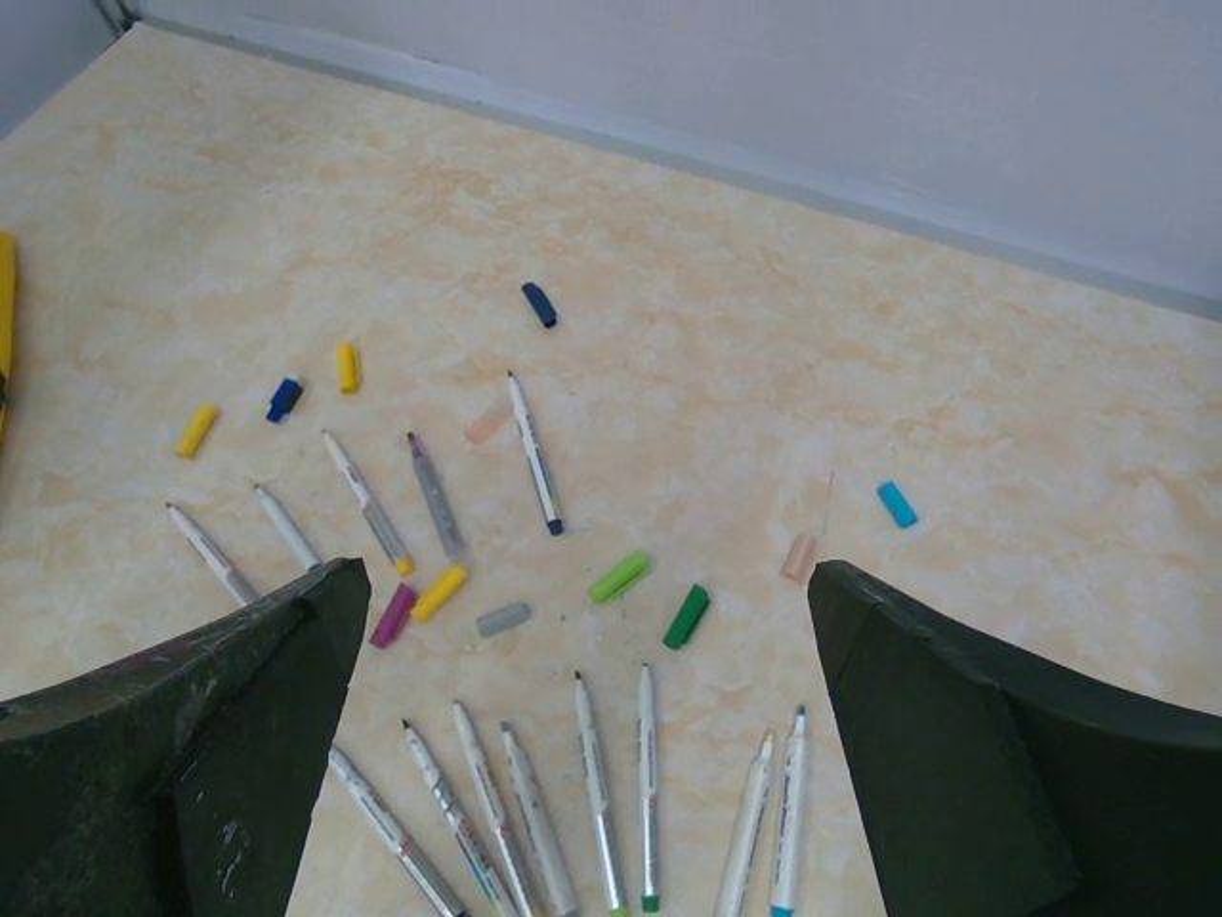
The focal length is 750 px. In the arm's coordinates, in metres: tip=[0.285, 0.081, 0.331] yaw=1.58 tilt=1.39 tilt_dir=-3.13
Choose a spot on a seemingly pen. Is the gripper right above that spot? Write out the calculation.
Seemingly pen: pixel (489, 879)
Going straight down, the gripper lands at: (619, 773)
Offset right in the image ~ -0.071 m
Offset up in the image ~ -0.054 m
Image right, in the arm's axes = (cos(yaw), sin(yaw)) = (cos(1.58), sin(1.58)) = (-0.009, 1.000)
Image up, in the arm's axes = (-sin(yaw), cos(yaw)) = (-1.000, -0.009)
Move = offset right * image right + offset up * image up = -0.071 * (-0.009, 1.000) + (-0.054) * (-1.000, -0.009) = (0.055, -0.071) m
Goal = tip + move = (0.285, 0.081) + (0.055, -0.071) = (0.340, 0.010) m
Length of the move = sqrt(0.055**2 + (-0.071)**2) = 0.090 m
Lined up (within 0.02 m)? 0.090 >= 0.02, so no
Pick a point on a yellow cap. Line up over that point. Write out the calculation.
Yellow cap: pixel (430, 602)
Going straight down, the gripper lands at: (619, 773)
Offset right in the image ~ -0.118 m
Offset up in the image ~ 0.100 m
Image right, in the arm's axes = (cos(yaw), sin(yaw)) = (cos(1.58), sin(1.58)) = (-0.009, 1.000)
Image up, in the arm's axes = (-sin(yaw), cos(yaw)) = (-1.000, -0.009)
Move = offset right * image right + offset up * image up = -0.118 * (-0.009, 1.000) + 0.100 * (-1.000, -0.009) = (-0.099, -0.119) m
Goal = tip + move = (0.285, 0.081) + (-0.099, -0.119) = (0.186, -0.038) m
Length of the move = sqrt((-0.099)**2 + (-0.119)**2) = 0.155 m
Lined up to begin with (within 0.02 m)? 0.155 >= 0.02, so no
